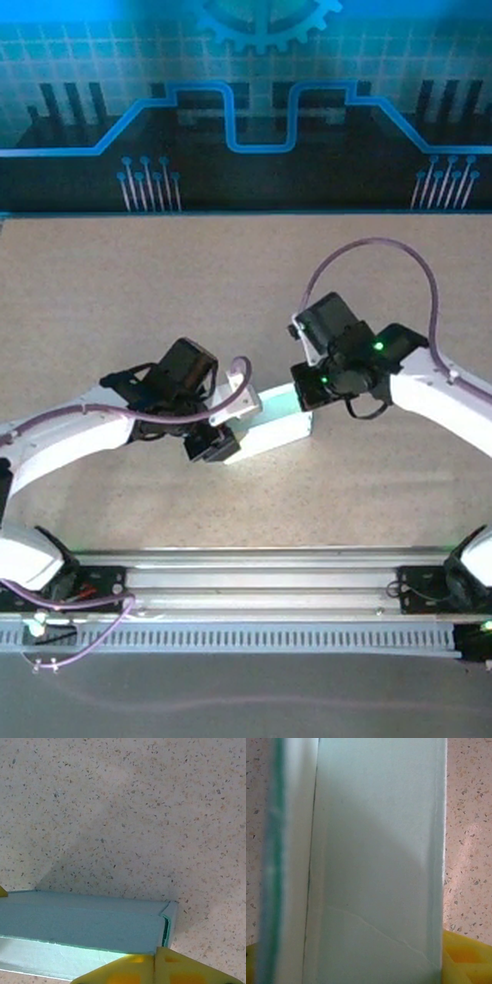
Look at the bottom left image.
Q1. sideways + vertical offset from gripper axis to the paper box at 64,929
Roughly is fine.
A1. Move 4 cm left and 1 cm up to align with the paper box at 64,929.

